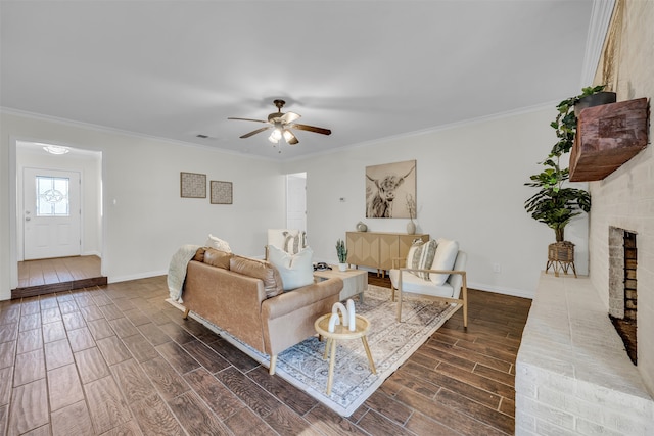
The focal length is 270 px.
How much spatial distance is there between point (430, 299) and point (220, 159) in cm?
512

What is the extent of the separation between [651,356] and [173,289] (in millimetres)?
3563

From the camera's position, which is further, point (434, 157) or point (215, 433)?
point (434, 157)

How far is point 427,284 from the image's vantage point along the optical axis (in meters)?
2.96

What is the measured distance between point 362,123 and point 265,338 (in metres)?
3.38

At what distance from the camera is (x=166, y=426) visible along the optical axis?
1556mm

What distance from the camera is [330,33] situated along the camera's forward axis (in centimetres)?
214

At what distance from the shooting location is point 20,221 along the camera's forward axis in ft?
19.3

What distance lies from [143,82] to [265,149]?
3164 millimetres

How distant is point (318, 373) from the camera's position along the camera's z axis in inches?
80.7

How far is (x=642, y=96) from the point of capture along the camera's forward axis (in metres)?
1.19

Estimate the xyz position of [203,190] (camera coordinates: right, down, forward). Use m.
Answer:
(-2.60, -0.58, 5.78)

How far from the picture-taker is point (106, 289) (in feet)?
13.9

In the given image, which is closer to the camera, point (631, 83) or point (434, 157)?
point (631, 83)

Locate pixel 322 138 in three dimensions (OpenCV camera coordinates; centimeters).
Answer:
(-9, -149, 512)

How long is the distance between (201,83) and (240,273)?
212cm

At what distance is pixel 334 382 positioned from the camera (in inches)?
76.0

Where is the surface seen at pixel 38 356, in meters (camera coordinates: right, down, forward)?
(-2.41, 1.16, 2.28)

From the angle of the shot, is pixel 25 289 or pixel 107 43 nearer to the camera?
pixel 107 43

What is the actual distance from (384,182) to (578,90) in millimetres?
2812

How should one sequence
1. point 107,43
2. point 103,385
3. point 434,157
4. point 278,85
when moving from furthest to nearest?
point 434,157 > point 278,85 > point 107,43 > point 103,385

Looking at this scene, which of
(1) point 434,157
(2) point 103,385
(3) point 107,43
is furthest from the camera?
(1) point 434,157

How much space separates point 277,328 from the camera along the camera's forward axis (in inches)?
81.0
